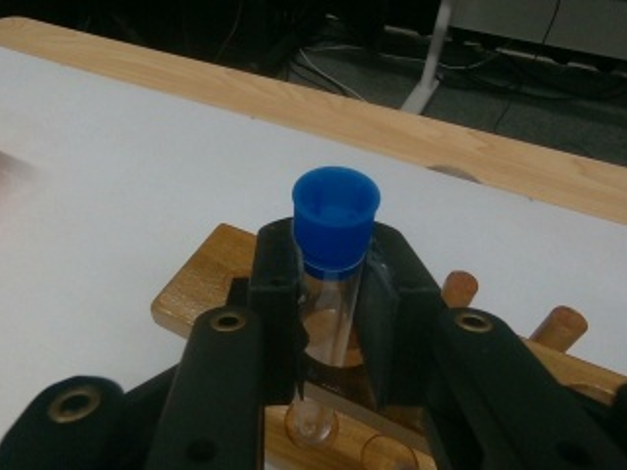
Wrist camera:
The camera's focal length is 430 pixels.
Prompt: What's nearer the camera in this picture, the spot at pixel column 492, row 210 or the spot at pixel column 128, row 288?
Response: spot at pixel column 128, row 288

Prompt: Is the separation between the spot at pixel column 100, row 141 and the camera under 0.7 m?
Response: yes

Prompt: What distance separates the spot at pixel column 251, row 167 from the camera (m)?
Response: 0.283

